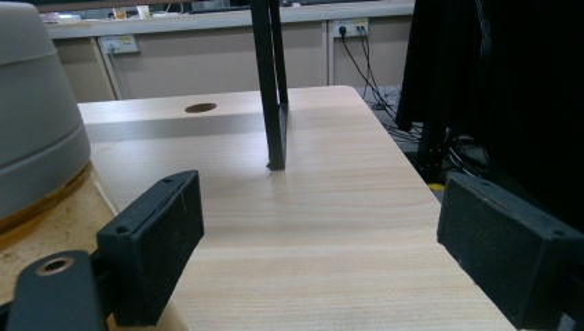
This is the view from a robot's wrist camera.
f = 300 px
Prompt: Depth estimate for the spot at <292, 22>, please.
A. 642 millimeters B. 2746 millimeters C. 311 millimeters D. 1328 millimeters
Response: D.

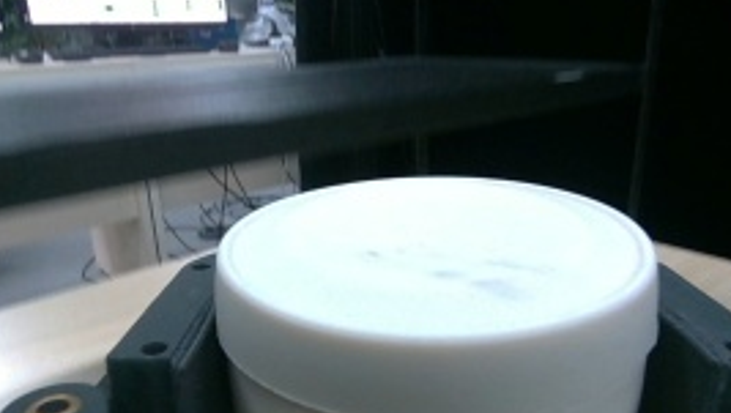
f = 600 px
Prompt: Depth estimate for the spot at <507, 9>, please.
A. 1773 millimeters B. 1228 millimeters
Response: B.

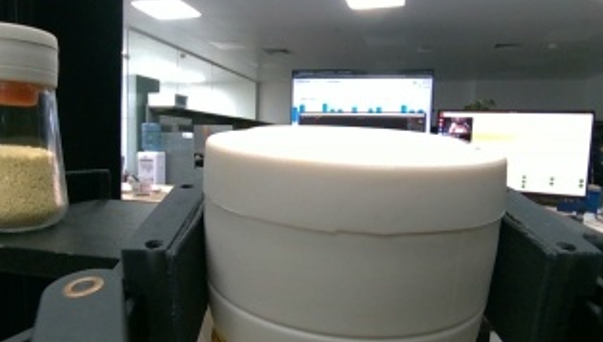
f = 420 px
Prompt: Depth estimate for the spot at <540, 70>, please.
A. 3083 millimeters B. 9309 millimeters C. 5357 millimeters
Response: C.

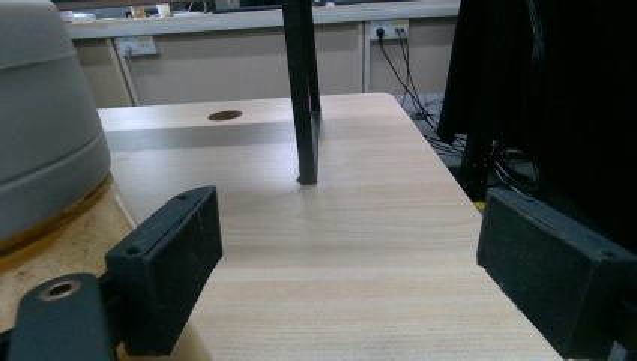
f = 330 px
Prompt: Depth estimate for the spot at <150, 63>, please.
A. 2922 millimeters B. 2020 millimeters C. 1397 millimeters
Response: C.

